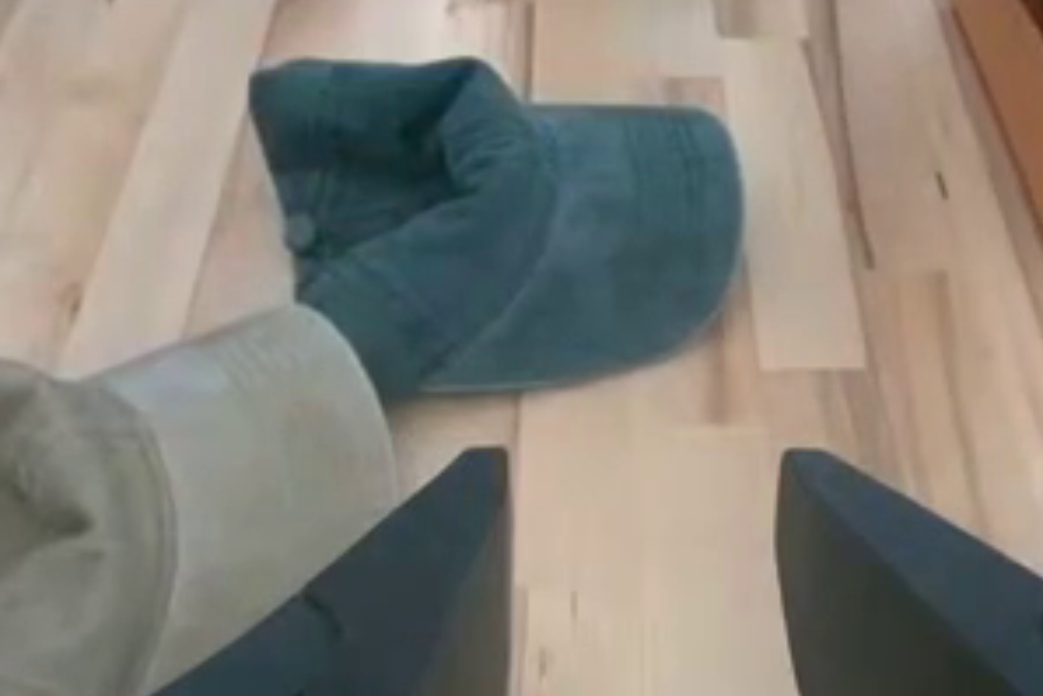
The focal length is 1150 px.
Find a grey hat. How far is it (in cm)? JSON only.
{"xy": [512, 232], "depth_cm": 42.1}
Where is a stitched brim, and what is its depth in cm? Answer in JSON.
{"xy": [631, 281], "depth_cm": 43.7}
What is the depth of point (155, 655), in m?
0.34
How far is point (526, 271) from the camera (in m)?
0.42
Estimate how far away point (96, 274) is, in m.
0.48
